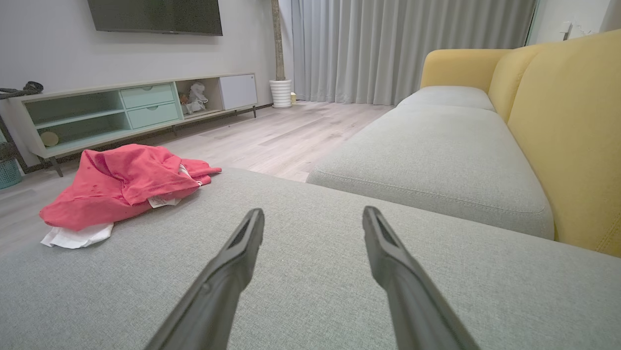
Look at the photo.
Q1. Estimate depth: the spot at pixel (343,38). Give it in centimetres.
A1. 368.1 centimetres

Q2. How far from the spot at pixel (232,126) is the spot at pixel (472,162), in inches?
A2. 96.3 inches

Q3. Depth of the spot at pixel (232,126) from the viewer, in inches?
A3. 104.7 inches

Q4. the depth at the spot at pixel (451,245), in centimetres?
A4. 30.1 centimetres

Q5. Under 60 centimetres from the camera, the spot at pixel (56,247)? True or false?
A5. true

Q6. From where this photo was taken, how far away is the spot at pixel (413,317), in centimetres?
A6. 6.1 centimetres

